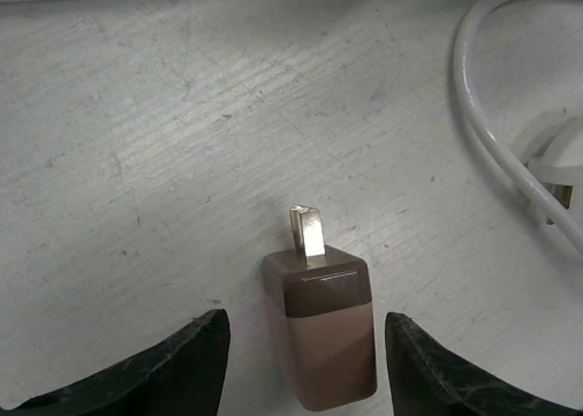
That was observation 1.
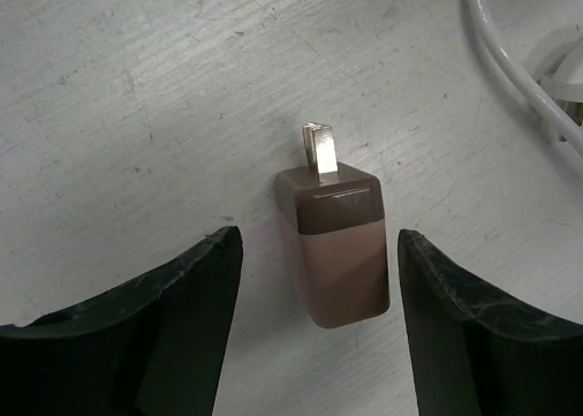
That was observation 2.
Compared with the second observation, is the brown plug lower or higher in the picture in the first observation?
Lower.
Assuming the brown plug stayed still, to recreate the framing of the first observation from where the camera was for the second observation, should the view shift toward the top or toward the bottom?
Toward the top.
